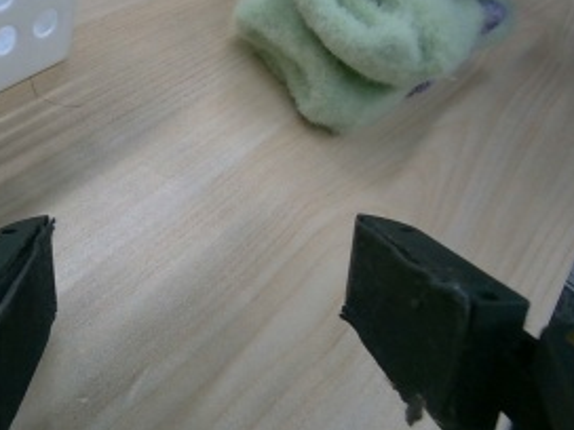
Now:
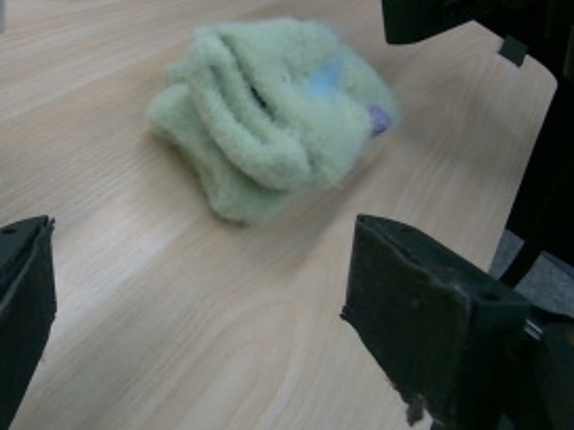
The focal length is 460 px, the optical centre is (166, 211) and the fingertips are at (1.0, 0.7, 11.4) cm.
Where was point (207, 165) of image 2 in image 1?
[300, 63]
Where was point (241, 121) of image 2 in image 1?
[344, 5]
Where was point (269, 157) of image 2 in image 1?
[376, 39]
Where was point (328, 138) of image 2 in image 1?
[443, 20]
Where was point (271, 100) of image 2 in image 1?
out of view
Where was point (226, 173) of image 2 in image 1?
[322, 69]
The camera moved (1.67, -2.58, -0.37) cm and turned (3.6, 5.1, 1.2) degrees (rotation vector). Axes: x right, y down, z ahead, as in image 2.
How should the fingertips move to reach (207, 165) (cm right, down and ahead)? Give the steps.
Match in image 1: (300, 63)
Lens distortion: small
With the camera's turn undone = (300, 63) rotated by (-3.6, -5.1, -1.2) degrees = (252, 95)
Parallax in y = 95 - 165 = -70 px
Pixels from centre = 95 - 211 = -116 px
Depth = (focal length · move down - pixels from centre · move ahead) / parallax = (460 · (-2.58) - (-116) · (-0.37)) / (-70) = (-1186.8 - 42.92) / (-70) = -1229.72 / (-70) = 17.6 cm
Right of the camera = (x - centre x) · depth / focal length = (207 - 166) · 17.6 / 460 = 1.6 cm
Down from the camera = (y - centre y) · depth / focal length = (165 - 211) · 17.6 / 460 = -1.8 cm
Offset = (right, down, depth) - fingertips = (1.6, -1.8, 17.6) - (1.0, 0.7, 11.4) = (0.6, -2.5, 6.2) cm
Between the fingers? no
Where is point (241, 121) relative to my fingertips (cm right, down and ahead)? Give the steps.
Match in image 1: (344, 5)
Lens distortion: small
With the camera's turn undone = (344, 5) rotated by (-3.6, -5.1, -1.2) degrees = (291, 41)
Parallax in y = 41 - 121 = -80 px
Pixels from centre = 41 - 211 = -170 px
Depth = (focal length · move down - pixels from centre · move ahead) / parallax = (460 · (-2.58) - (-170) · (-0.37)) / (-80) = (-1186.8 - 62.9) / (-80) = -1249.7 / (-80) = 15.6 cm
Right of the camera = (x - centre x) · depth / focal length = (241 - 166) · 15.6 / 460 = 2.5 cm
Down from the camera = (y - centre y) · depth / focal length = (121 - 211) · 15.6 / 460 = -3.1 cm
Offset = (right, down, depth) - fingertips = (2.5, -3.1, 15.6) - (1.0, 0.7, 11.4) = (1.5, -3.8, 4.2) cm
Between the fingers? no
